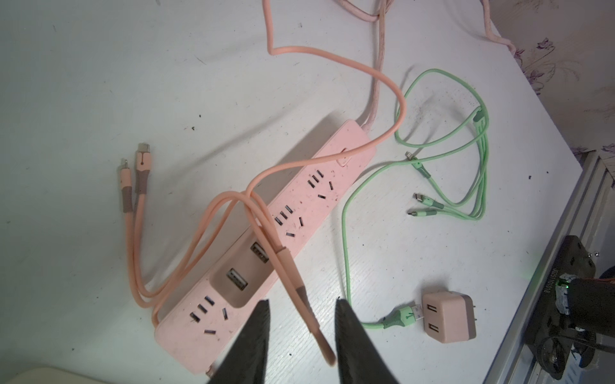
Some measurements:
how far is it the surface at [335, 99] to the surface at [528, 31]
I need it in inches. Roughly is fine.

18 inches

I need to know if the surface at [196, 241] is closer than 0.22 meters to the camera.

Yes

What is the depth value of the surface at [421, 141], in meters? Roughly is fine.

0.28 meters

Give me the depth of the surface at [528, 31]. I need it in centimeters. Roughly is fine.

42 centimeters

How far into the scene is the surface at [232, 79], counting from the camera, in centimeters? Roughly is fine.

21 centimeters

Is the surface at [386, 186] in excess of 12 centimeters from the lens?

Yes

